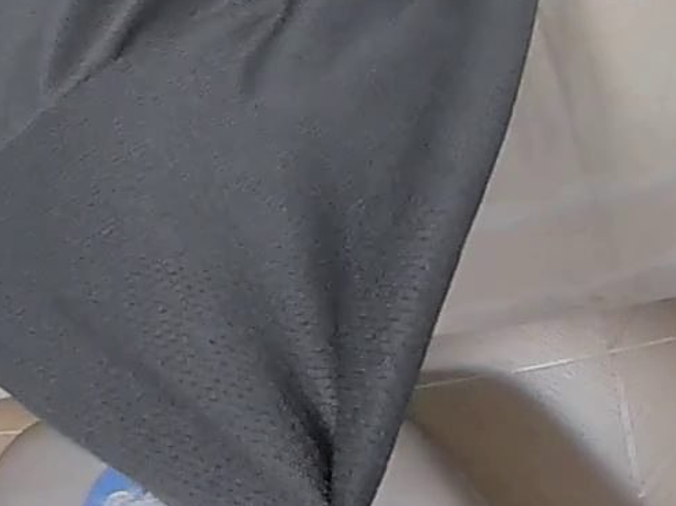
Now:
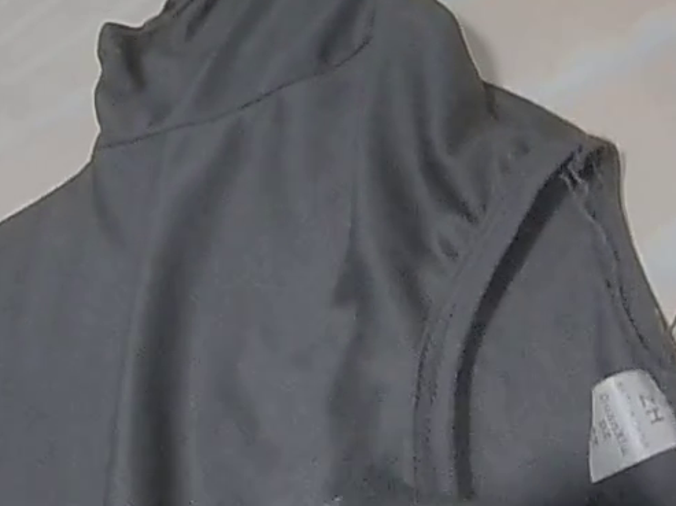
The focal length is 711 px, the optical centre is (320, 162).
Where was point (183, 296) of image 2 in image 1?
out of view
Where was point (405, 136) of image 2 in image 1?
out of view
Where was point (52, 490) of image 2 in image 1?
out of view
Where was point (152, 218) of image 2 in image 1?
out of view
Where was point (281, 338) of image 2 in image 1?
out of view
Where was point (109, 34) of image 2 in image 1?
out of view
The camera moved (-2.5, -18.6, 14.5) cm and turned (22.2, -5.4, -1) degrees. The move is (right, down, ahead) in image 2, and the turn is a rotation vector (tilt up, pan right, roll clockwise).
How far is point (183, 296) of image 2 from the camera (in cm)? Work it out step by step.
In image 1: out of view, so can't triangulate
Depth ~ 25.5 cm
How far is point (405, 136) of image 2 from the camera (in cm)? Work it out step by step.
In image 1: out of view, so can't triangulate
Depth ~ 23.2 cm
